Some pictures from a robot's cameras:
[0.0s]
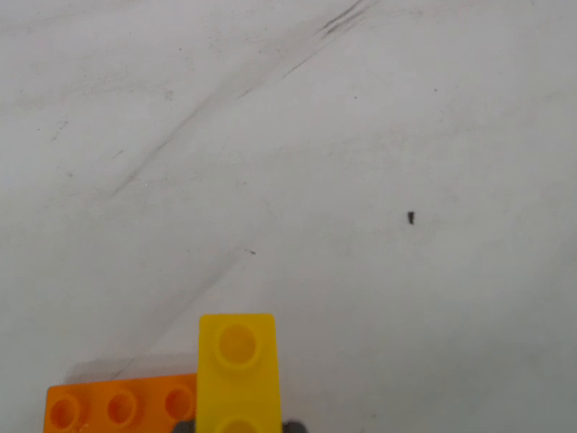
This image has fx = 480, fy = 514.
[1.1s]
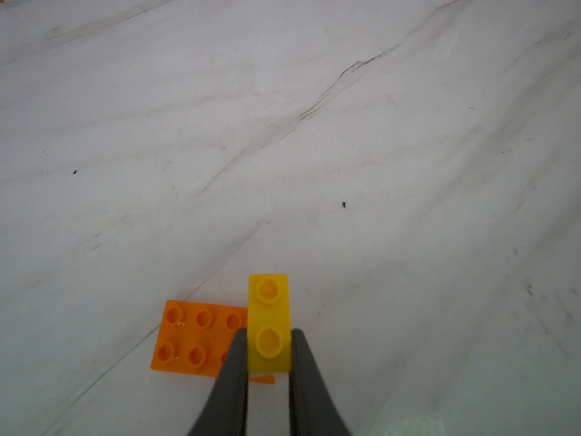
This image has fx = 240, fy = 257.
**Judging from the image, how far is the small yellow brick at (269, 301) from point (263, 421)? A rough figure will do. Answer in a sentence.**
Measured point to point, the small yellow brick at (269, 301) and point (263, 421) are 3cm apart.

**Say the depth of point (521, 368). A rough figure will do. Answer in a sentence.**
The estimated depth of point (521, 368) from the camera is 14cm.

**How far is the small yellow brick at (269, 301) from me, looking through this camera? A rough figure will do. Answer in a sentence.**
From the viewpoint of this photo, the small yellow brick at (269, 301) is 8cm away.

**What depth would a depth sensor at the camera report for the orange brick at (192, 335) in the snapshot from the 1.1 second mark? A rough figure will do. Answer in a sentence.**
The orange brick at (192, 335) in the snapshot from the 1.1 second mark sits 12cm from the camera.

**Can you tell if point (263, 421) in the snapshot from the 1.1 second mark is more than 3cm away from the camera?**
yep

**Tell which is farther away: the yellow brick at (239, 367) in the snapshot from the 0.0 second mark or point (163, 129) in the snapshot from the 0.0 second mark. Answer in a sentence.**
Comparing the yellow brick at (239, 367) in the snapshot from the 0.0 second mark with point (163, 129) in the snapshot from the 0.0 second mark, the object at greater depth is point (163, 129) in the snapshot from the 0.0 second mark.

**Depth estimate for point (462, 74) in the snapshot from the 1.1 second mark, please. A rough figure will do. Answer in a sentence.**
As far as I can tell, point (462, 74) in the snapshot from the 1.1 second mark is 24cm from the camera.

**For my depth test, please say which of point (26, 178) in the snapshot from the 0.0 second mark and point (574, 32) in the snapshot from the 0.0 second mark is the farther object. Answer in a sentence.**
Out of point (26, 178) in the snapshot from the 0.0 second mark and point (574, 32) in the snapshot from the 0.0 second mark, the one further from the camera is point (574, 32) in the snapshot from the 0.0 second mark.

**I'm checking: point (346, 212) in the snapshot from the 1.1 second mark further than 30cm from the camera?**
nope

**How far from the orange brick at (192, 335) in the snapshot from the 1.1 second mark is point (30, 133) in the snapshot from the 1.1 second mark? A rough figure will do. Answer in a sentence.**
distance from point (30, 133) in the snapshot from the 1.1 second mark to the orange brick at (192, 335) in the snapshot from the 1.1 second mark is roughly 22cm

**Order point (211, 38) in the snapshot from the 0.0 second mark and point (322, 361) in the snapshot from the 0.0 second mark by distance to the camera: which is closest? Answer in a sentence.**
Of the two, point (211, 38) in the snapshot from the 0.0 second mark and point (322, 361) in the snapshot from the 0.0 second mark, the one nearest the camera is point (322, 361) in the snapshot from the 0.0 second mark.

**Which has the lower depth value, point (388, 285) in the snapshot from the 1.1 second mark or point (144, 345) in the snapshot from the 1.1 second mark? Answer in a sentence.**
Out of point (388, 285) in the snapshot from the 1.1 second mark and point (144, 345) in the snapshot from the 1.1 second mark, closest to the camera is point (144, 345) in the snapshot from the 1.1 second mark.

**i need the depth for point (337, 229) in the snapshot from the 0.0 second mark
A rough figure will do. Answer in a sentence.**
Point (337, 229) in the snapshot from the 0.0 second mark lies at roughly 17cm from the camera.

